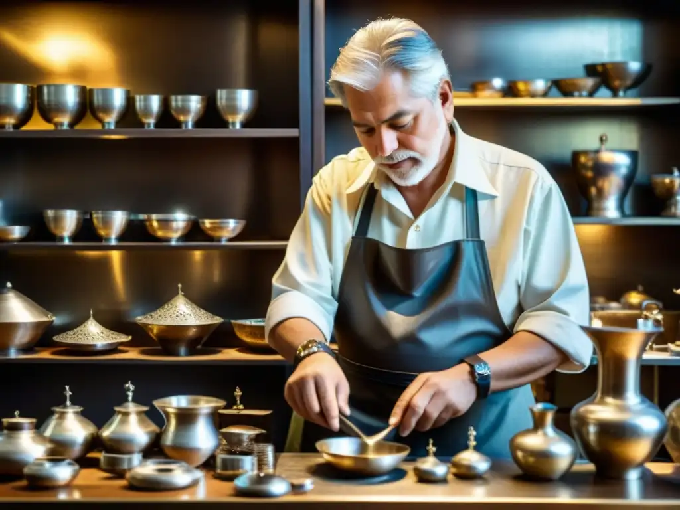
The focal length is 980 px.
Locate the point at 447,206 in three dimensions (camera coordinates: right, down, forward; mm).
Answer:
(270, -121, 2447)

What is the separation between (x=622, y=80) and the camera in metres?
3.97

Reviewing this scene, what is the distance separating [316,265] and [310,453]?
65 centimetres

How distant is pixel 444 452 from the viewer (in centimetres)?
231

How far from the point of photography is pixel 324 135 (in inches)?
155

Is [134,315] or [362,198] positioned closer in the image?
[362,198]

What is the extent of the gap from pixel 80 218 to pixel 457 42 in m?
1.77

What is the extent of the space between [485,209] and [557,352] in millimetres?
420

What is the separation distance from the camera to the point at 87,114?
4.35 meters

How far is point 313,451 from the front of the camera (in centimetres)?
249

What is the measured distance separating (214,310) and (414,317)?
2111 mm

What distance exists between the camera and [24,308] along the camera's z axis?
13.0 feet

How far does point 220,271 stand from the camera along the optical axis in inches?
171

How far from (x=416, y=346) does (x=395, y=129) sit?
0.52 m

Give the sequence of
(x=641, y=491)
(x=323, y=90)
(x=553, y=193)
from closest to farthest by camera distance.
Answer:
(x=641, y=491) < (x=553, y=193) < (x=323, y=90)

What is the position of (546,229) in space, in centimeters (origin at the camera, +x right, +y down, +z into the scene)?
(50, -6, 236)

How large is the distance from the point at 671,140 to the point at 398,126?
93.7 inches

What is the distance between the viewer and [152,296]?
4344 millimetres

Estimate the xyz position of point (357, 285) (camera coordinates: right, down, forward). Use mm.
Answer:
(44, 78, 2459)

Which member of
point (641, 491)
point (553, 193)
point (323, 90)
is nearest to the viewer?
point (641, 491)

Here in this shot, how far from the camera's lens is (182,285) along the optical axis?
14.2 ft

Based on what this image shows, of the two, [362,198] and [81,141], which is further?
[81,141]

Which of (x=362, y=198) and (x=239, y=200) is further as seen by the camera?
(x=239, y=200)
